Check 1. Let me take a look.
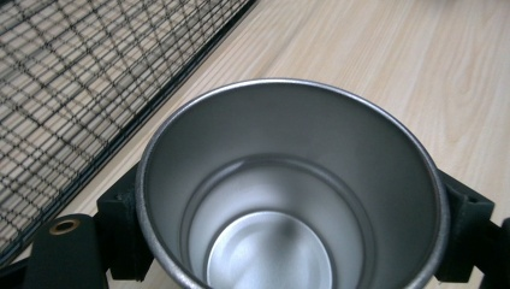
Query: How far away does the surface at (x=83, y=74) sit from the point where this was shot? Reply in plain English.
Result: It's roughly 0.209 m from the lens.
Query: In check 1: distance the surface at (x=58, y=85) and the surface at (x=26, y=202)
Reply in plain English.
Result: It's about 0.096 m.
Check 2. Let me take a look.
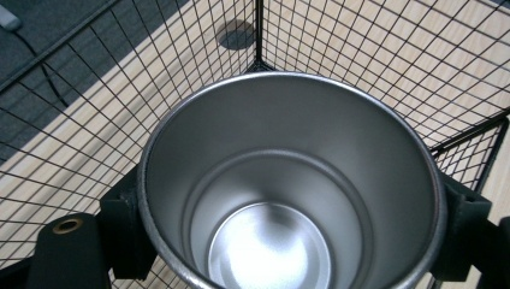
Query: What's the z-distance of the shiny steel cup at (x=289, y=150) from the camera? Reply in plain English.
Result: Somewhere near 0.103 m.
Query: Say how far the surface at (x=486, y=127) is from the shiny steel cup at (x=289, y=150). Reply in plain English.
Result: 0.167 m or so.
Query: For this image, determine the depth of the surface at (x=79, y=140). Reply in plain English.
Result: Its depth is about 0.270 m.
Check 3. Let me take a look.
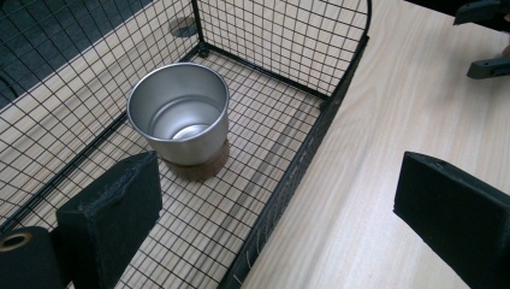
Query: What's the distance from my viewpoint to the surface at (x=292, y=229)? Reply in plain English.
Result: 0.246 m from the camera.
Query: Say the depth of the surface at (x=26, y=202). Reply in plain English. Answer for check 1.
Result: Maybe 0.157 m.
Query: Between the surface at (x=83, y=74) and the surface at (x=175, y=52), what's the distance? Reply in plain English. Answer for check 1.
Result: It's about 0.075 m.
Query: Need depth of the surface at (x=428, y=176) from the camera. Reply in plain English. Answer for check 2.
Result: 0.067 m, roughly.
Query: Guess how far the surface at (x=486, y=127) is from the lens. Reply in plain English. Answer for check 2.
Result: Roughly 0.181 m.
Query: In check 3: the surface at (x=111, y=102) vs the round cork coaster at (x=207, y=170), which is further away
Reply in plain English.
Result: I think the surface at (x=111, y=102).
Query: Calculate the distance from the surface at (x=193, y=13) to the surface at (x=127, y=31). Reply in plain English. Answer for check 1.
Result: That's roughly 0.063 m.
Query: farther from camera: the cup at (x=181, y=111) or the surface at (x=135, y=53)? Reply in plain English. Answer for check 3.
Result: The surface at (x=135, y=53), by depth.
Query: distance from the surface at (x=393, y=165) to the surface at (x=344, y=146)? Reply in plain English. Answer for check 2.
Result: About 0.019 m.
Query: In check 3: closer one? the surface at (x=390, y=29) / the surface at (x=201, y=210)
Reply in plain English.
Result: I'd say the surface at (x=201, y=210).
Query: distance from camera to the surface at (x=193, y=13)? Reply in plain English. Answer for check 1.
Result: 0.239 m.
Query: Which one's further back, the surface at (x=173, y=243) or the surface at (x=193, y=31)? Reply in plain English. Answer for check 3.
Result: That would be the surface at (x=193, y=31).
